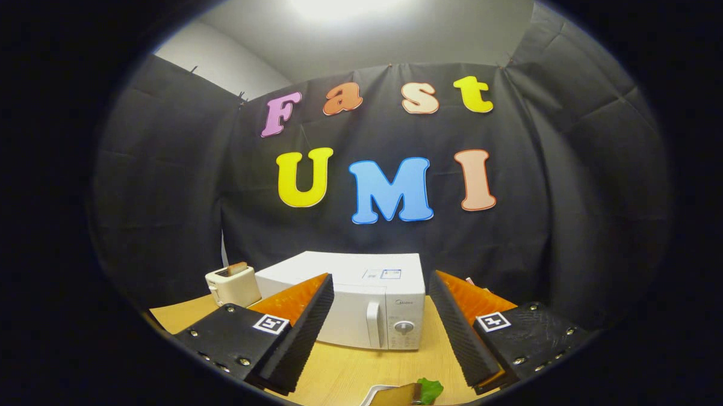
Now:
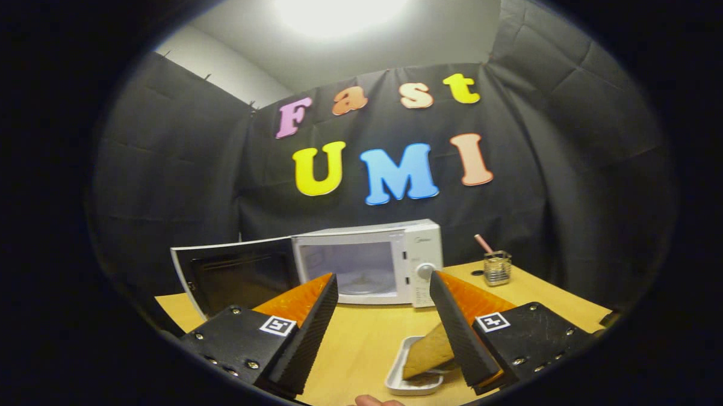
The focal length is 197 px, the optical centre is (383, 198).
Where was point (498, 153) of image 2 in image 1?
[506, 175]
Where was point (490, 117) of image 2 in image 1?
[502, 132]
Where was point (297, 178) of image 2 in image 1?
[279, 185]
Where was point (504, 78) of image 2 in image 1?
[524, 88]
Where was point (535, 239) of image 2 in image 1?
[529, 275]
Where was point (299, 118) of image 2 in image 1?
[286, 115]
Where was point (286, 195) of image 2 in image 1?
[268, 203]
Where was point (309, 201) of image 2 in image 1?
[291, 211]
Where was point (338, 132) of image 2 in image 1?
[327, 136]
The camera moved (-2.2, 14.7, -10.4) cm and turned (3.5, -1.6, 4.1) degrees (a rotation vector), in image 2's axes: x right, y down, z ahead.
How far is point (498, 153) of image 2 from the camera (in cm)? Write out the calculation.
Same point in image 1: (506, 175)
Lens distortion: too large to triangulate
Estimated depth ~ 81.4 cm
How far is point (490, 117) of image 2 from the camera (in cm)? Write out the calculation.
Same point in image 1: (502, 132)
Lens distortion: too large to triangulate
Estimated depth ~ 84.6 cm
